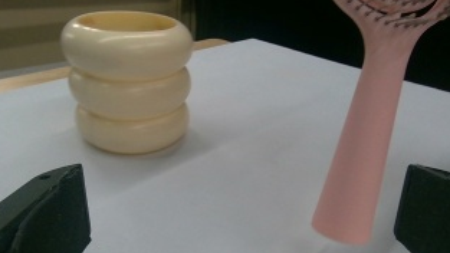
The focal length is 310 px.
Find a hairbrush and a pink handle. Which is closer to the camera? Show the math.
Hairbrush: at (393, 19), depth ~ 13.2 cm
Pink handle: at (342, 220), depth ~ 15.7 cm
Depths: 13.2 < 15.7
Closer: hairbrush
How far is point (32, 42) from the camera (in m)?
1.32
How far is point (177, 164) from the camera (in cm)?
25.9
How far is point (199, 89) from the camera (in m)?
0.39
